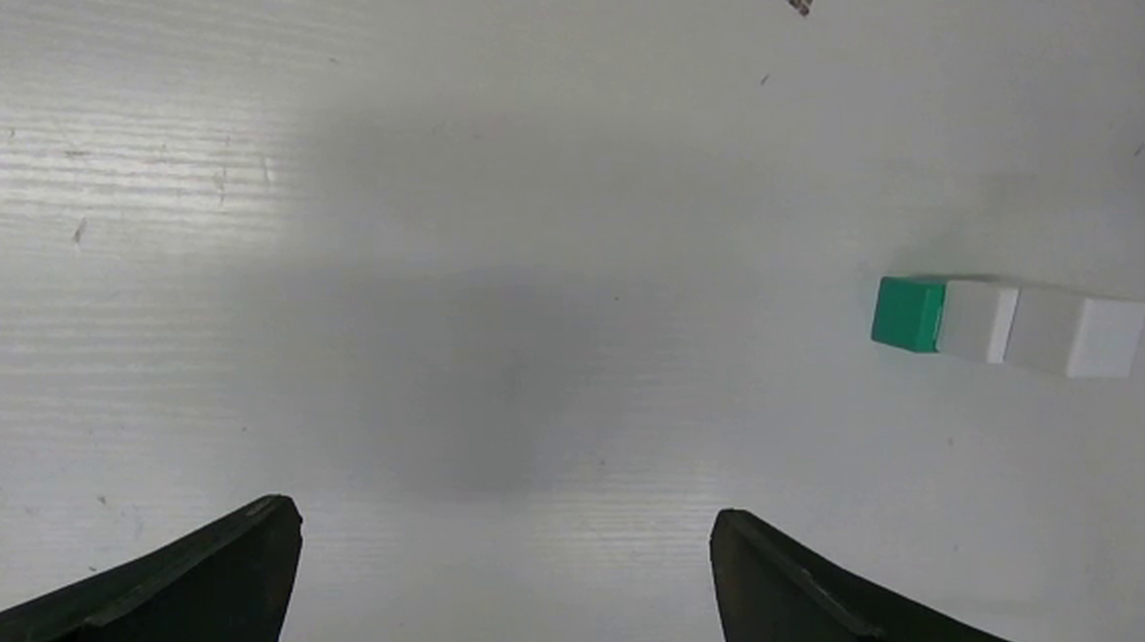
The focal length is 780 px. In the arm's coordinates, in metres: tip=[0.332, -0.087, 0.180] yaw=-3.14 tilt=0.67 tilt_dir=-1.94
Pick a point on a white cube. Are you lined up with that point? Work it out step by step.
White cube: pixel (1066, 332)
Going straight down, the gripper lands at: (402, 369)
Gap right in the image ≈ 0.232 m
Gap up in the image ≈ 0.019 m
Image right, in the arm's axes = (cos(yaw), sin(yaw)) = (cos(-3.14), sin(-3.14)) = (-1.000, -0.002)
Image up, in the arm's axes = (-sin(yaw), cos(yaw)) = (0.002, -1.000)
Move = gap right × image right + gap up × image up = 0.232 × (-1.000, -0.002) + 0.019 × (0.002, -1.000) = (-0.232, -0.019) m
New position = tip + move = (0.332, -0.087) + (-0.232, -0.019) = (0.100, -0.106) m
Distance to move = √((-0.232)² + (-0.019)²) = 0.233 m
Lined up (within 0.02 m)? 0.233 ≥ 0.02, so no
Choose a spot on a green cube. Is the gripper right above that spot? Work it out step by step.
Green cube: pixel (908, 309)
Going straight down, the gripper lands at: (402, 369)
Gap right in the image ≈ 0.217 m
Gap up in the image ≈ 0.022 m
Image right, in the arm's axes = (cos(yaw), sin(yaw)) = (cos(-3.14), sin(-3.14)) = (-1.000, -0.002)
Image up, in the arm's axes = (-sin(yaw), cos(yaw)) = (0.002, -1.000)
Move = gap right × image right + gap up × image up = 0.217 × (-1.000, -0.002) + 0.022 × (0.002, -1.000) = (-0.217, -0.022) m
New position = tip + move = (0.332, -0.087) + (-0.217, -0.022) = (0.115, -0.109) m
Distance to move = √((-0.217)² + (-0.022)²) = 0.218 m
Lined up (within 0.02 m)? 0.218 ≥ 0.02, so no
